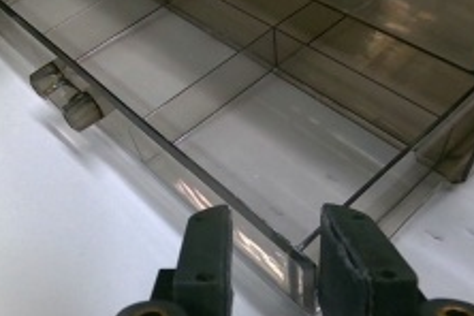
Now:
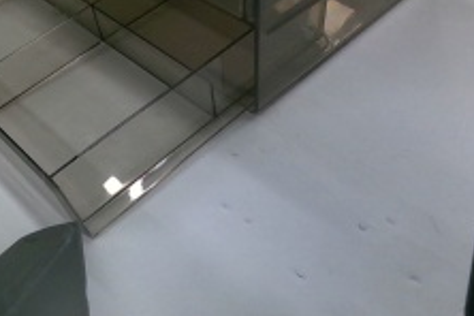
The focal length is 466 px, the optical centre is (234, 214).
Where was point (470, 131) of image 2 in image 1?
out of view
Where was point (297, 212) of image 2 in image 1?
out of view
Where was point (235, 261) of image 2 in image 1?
out of view
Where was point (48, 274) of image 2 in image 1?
on the gripper
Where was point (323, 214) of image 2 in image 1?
out of view
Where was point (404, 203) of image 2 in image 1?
out of view
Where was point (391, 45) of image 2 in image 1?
out of view
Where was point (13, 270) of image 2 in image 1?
on the gripper
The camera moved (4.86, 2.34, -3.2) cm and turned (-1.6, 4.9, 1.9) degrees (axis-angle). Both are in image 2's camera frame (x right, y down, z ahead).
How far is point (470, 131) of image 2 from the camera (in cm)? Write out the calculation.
In image 1: out of view, so can't triangulate
Estimated depth ≈ 17.5 cm
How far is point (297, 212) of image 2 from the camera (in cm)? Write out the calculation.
In image 1: out of view, so can't triangulate
Estimated depth ≈ 15.8 cm
